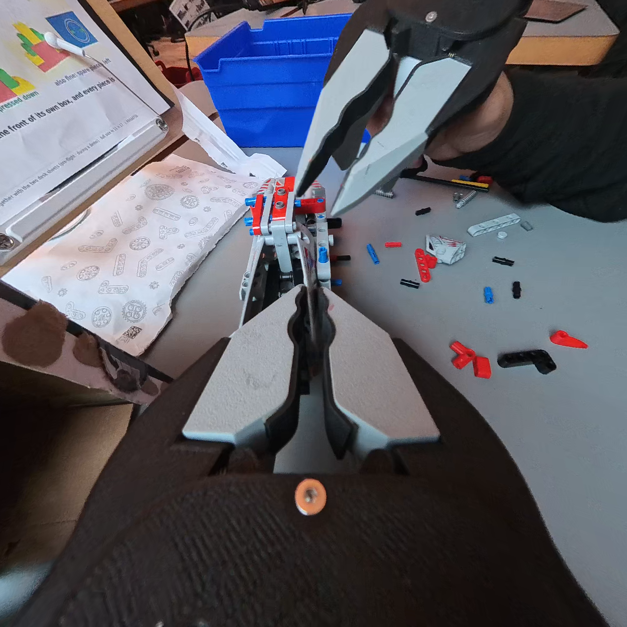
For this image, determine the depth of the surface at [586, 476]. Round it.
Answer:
0.15 meters.
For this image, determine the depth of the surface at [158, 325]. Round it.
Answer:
0.22 meters.
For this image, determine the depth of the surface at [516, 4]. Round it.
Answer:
0.13 meters.
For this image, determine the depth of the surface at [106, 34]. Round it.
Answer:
0.26 meters.
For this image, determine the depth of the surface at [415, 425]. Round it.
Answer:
0.07 meters.
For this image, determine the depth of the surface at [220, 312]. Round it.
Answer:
0.23 meters.
